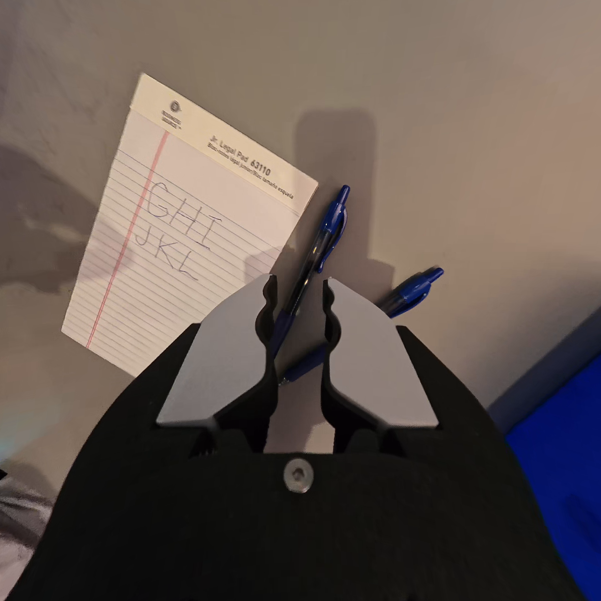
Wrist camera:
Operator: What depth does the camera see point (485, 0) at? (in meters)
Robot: 0.13
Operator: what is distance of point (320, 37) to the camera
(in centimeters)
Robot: 14
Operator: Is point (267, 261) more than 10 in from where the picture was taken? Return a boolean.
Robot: false
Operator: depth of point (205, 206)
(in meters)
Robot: 0.17
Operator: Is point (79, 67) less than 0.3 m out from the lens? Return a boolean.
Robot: true
